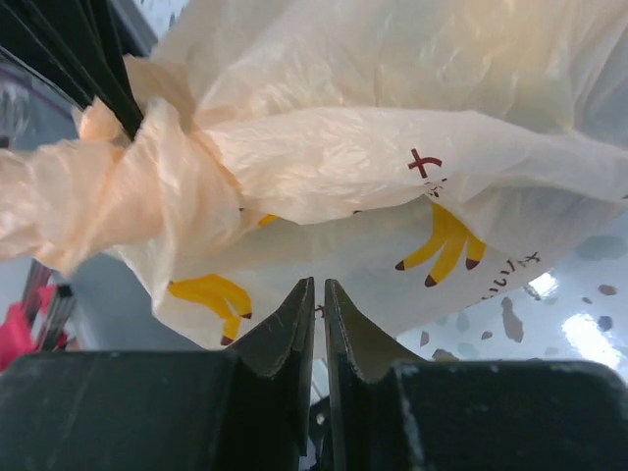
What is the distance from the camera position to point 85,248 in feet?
0.440

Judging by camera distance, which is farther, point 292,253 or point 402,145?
point 292,253

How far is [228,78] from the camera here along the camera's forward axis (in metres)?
0.151

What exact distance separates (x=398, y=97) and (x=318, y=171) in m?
0.051

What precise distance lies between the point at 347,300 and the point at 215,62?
127mm

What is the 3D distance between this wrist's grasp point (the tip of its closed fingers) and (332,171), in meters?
0.046

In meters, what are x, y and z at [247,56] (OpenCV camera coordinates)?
(-0.029, -0.073, 0.152)

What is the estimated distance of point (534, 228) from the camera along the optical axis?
19.7 cm

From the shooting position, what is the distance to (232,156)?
0.139 meters

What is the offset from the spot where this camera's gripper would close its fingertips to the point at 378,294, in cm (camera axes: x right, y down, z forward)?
(3.3, 1.2, 6.8)

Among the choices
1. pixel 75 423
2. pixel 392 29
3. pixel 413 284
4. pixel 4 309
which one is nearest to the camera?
pixel 75 423

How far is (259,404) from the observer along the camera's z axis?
4.7 centimetres

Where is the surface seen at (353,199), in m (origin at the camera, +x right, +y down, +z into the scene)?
(0.011, -0.015, 0.137)

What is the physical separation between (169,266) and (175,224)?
0.021 meters

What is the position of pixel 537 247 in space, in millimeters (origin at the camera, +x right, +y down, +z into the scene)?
(115, 3, 204)

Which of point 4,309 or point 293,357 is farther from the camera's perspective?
point 4,309

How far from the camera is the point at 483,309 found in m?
0.273

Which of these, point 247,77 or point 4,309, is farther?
point 4,309

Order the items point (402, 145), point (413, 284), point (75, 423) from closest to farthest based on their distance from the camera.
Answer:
point (75, 423), point (402, 145), point (413, 284)

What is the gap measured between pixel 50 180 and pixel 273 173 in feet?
0.250

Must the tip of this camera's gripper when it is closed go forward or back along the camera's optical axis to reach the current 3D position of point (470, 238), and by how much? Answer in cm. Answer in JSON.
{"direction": "forward", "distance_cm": 6.2}

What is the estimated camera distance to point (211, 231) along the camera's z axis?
150 millimetres

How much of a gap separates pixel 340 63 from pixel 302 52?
15 millimetres

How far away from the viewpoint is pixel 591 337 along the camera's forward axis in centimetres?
23.5

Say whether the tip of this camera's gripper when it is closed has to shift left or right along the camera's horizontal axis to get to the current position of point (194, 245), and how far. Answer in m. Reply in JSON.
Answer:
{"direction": "left", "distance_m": 0.048}

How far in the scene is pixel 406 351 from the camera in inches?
3.40

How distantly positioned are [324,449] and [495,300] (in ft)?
0.745
